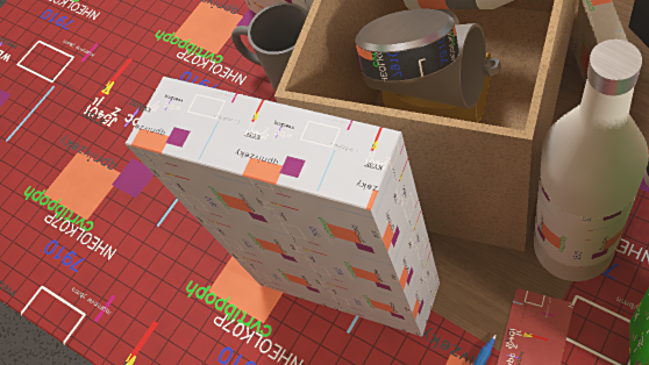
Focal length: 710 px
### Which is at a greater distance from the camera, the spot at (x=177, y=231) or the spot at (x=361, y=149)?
spot at (x=177, y=231)

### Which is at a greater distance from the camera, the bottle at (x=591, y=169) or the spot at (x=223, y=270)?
spot at (x=223, y=270)

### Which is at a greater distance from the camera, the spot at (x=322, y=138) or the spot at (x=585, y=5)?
spot at (x=585, y=5)

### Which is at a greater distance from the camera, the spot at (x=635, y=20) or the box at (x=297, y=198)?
spot at (x=635, y=20)

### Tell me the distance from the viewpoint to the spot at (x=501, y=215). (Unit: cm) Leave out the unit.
61.8

